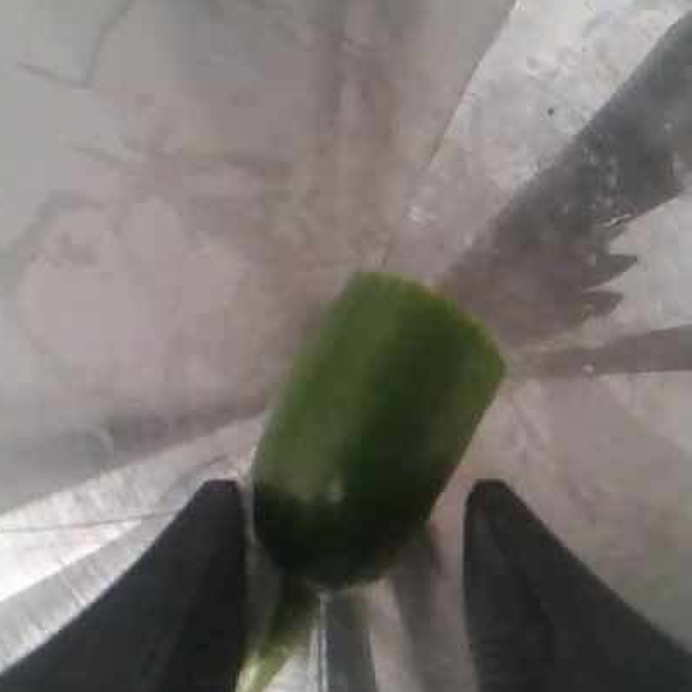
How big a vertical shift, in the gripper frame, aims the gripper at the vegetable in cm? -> up 1.8 centimetres
